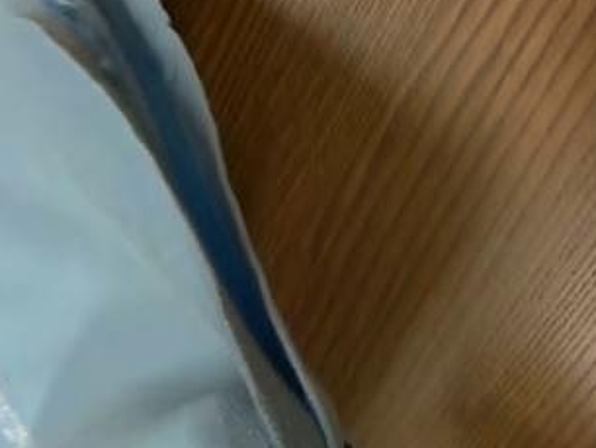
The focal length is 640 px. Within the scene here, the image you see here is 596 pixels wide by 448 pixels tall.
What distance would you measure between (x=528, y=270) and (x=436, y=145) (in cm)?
7.6

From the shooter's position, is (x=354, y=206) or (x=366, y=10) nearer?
(x=366, y=10)

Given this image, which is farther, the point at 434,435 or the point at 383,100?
the point at 434,435

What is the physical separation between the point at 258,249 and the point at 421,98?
0.112 m

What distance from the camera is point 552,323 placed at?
31.3 cm

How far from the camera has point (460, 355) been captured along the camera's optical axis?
326mm

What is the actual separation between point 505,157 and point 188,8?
0.170m

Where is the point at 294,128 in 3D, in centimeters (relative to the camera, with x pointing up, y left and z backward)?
(4.7, 0.2, -31.8)

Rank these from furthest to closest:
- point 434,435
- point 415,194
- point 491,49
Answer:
point 434,435
point 415,194
point 491,49

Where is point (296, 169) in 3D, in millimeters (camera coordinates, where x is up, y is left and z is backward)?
(27, 1, -322)

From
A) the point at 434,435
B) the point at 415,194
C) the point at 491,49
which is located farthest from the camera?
the point at 434,435

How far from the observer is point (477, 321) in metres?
0.320

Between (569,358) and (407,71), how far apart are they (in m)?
0.164

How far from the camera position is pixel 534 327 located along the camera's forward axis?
1.033 ft

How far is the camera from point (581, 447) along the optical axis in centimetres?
32.4

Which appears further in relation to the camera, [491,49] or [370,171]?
[370,171]

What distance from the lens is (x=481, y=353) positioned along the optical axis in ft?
1.060

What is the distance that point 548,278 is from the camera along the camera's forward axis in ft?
1.012

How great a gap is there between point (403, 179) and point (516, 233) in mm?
61

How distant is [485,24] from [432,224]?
0.315 ft

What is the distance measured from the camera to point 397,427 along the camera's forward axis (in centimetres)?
34.2

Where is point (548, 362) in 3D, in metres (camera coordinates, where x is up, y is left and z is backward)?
(-0.070, -0.127, -0.318)

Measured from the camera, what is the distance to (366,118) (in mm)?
310
